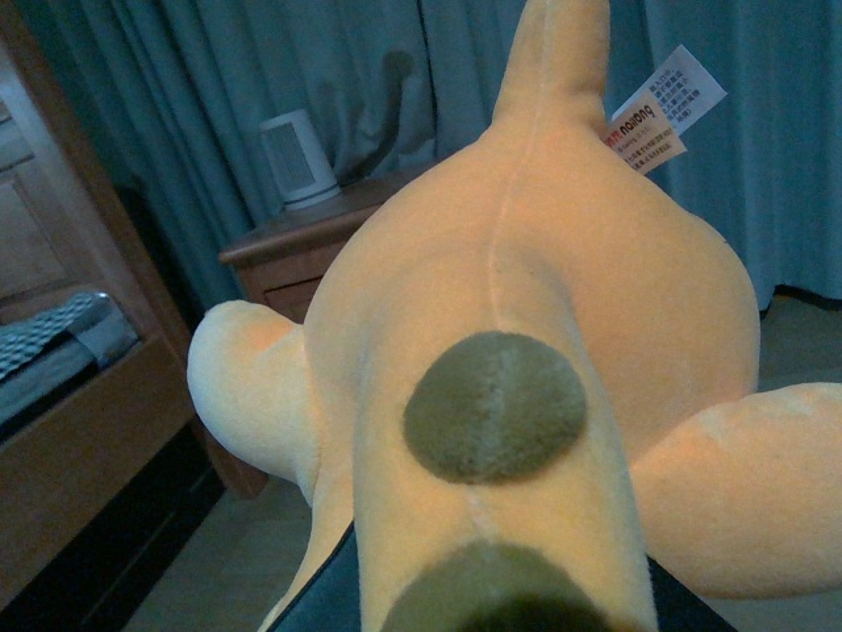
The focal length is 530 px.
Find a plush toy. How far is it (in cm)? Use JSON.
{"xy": [466, 420], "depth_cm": 6.3}
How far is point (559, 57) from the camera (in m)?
0.150
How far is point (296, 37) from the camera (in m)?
1.023
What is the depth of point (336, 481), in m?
0.117
